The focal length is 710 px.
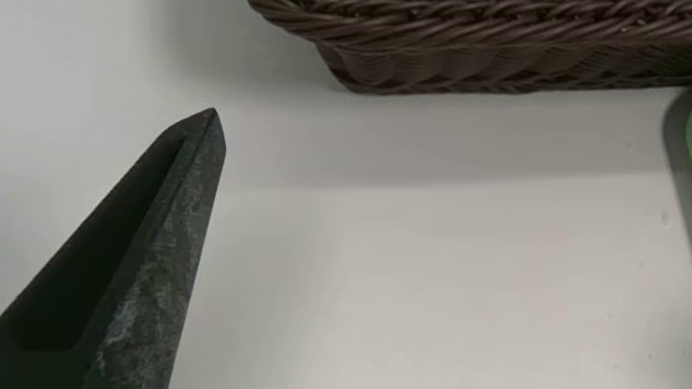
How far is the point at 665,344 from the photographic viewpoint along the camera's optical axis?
0.292 meters

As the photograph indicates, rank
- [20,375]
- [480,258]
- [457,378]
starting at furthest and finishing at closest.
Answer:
[480,258]
[457,378]
[20,375]

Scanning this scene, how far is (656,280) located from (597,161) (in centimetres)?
6.4

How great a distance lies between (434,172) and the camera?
0.330 metres

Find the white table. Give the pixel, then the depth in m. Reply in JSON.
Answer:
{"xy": [439, 286], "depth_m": 0.305}

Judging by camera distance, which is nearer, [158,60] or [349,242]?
[349,242]

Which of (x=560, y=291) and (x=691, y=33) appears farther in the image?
(x=560, y=291)

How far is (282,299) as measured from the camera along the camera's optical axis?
303 millimetres

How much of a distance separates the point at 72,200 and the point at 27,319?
256 mm

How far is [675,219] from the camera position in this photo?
1.045 feet

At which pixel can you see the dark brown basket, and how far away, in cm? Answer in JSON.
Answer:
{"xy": [603, 24], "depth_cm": 24.4}

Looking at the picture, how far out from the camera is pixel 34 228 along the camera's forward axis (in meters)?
0.319

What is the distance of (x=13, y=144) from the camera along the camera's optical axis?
336mm

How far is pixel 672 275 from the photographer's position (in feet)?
1.003

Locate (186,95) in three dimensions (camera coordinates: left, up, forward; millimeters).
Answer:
(76, 48, 349)

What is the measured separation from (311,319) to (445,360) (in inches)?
2.29

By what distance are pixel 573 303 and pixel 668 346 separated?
0.145 ft

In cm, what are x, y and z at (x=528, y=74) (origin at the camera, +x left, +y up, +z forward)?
(-8.8, 5.7, 32.8)

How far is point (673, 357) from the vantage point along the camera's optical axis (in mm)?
290
